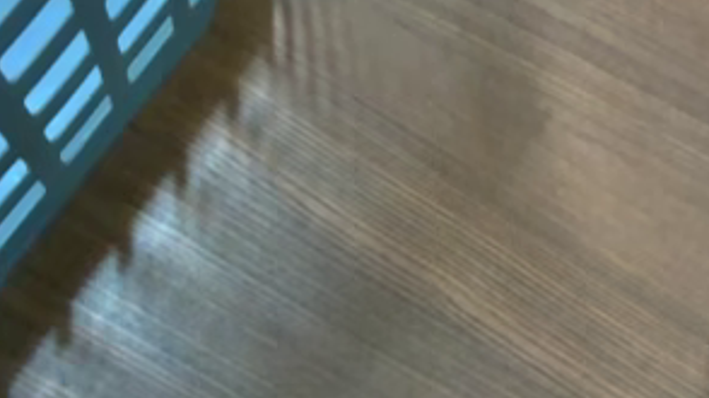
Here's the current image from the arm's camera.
Estimate the camera's range to point (652, 157). [cm] Reply in plain English.
Answer: The distance between the lens and point (652, 157) is 33.2 centimeters.
Let me know the depth of point (517, 131). [cm] Reply in plain English.
Answer: The distance between the camera and point (517, 131) comes out to 33.4 centimeters.
Where along the depth axis is point (355, 365), counting from the camera (cm)? Reply in plain English.
Answer: The distance between the lens and point (355, 365) is 30.0 centimeters.
